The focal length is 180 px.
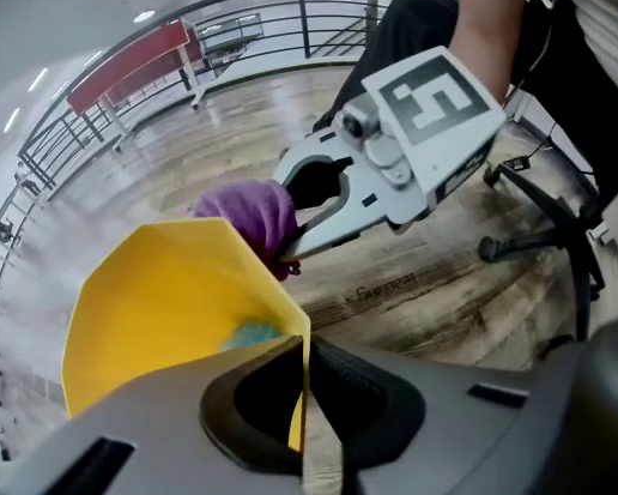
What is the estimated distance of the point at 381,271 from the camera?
0.392m

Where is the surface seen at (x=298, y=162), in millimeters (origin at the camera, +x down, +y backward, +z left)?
(-74, -149, 9)

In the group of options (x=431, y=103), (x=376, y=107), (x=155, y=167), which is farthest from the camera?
(x=155, y=167)

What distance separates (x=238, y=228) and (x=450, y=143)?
0.466ft

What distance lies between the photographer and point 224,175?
0.617 m

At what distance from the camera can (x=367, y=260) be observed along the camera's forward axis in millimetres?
408

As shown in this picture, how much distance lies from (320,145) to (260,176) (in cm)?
50.5

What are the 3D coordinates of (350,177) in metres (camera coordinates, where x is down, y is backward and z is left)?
(-0.054, -0.134, -0.032)

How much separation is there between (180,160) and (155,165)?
0.201 m

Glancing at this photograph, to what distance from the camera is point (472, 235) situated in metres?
0.415

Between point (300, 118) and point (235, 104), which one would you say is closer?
point (300, 118)

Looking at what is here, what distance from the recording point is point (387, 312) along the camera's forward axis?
1.145 feet

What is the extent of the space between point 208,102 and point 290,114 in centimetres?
103.0

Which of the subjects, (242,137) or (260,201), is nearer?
(260,201)

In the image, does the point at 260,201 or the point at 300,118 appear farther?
the point at 300,118

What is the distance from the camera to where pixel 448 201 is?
0.475 m

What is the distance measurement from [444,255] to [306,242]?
426mm

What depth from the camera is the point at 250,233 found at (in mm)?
128

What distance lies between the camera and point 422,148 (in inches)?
3.28

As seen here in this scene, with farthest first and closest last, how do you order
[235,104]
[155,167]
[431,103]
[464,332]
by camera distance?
1. [235,104]
2. [155,167]
3. [464,332]
4. [431,103]

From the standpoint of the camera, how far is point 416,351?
0.305 m

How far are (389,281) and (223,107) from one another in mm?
1538

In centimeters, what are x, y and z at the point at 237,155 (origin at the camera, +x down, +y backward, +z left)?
(-38.7, -67.9, 29.6)
